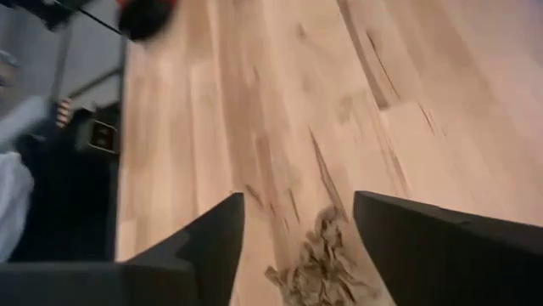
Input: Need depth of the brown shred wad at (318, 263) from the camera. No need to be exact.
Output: Roughly 25 centimetres from the viewpoint.
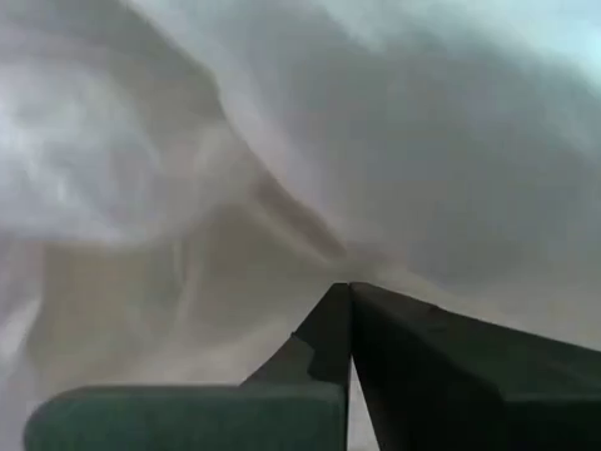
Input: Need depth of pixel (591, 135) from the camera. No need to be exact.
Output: Roughly 17 centimetres from the viewpoint.
